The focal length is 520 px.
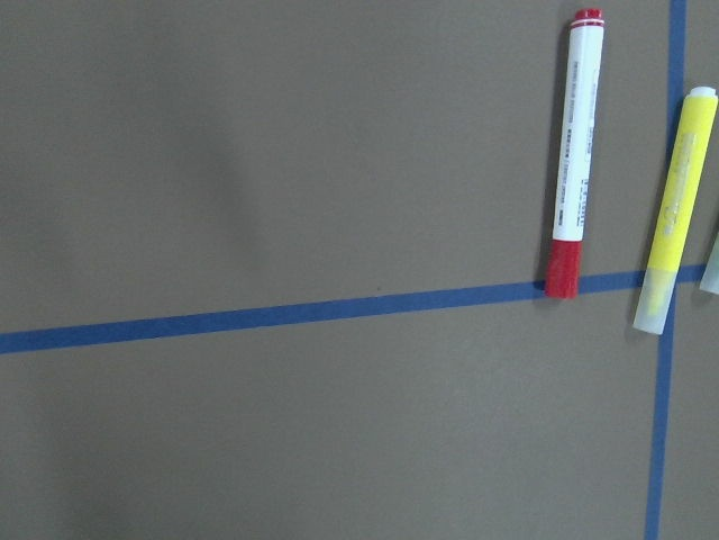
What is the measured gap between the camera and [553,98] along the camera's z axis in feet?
0.85

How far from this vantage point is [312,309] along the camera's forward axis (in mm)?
262

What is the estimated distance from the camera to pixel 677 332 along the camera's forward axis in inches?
11.77

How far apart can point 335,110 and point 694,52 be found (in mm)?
189

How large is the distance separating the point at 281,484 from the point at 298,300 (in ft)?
0.33

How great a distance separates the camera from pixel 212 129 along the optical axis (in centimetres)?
23.8

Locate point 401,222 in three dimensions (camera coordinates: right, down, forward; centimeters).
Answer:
(2.1, -2.5, 25.8)

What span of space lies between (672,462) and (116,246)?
0.34m

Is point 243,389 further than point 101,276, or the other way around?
point 243,389

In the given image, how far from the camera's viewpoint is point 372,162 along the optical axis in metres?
0.25

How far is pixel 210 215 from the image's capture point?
24.5cm

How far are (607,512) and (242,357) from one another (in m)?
0.24

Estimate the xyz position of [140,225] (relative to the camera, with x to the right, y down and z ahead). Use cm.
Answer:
(-10.1, -2.2, 24.1)

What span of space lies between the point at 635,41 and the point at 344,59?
0.15 metres

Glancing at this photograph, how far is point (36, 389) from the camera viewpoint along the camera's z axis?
0.25 m

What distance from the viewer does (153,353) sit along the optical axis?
256 millimetres

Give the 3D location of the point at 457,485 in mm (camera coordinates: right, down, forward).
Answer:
(55, 119, 291)

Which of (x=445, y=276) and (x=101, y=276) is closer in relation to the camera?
(x=101, y=276)

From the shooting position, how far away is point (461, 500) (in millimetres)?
293

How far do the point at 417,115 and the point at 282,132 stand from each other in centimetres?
6.5

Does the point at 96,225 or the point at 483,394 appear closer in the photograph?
the point at 96,225
